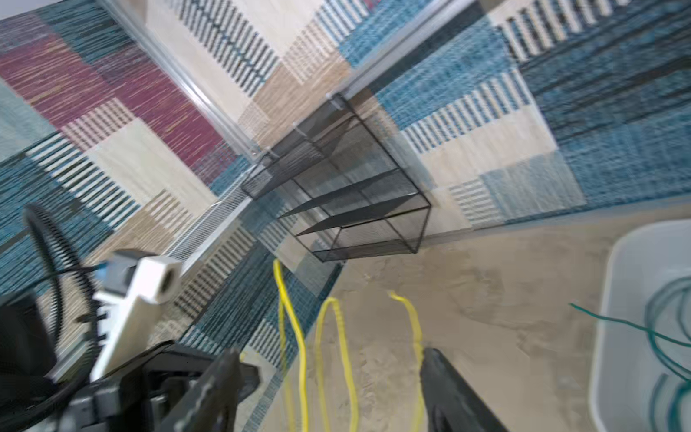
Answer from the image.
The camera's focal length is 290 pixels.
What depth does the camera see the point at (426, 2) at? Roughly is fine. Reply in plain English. About 411 millimeters from the camera.
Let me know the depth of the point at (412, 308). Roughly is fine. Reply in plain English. That's 593 millimeters.
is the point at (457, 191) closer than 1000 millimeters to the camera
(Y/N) Y
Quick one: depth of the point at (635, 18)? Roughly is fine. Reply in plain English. Maybe 342 millimeters.
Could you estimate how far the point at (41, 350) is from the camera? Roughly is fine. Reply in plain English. Estimated at 217 millimeters.
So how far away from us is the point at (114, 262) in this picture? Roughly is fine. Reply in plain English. Close to 219 millimeters.
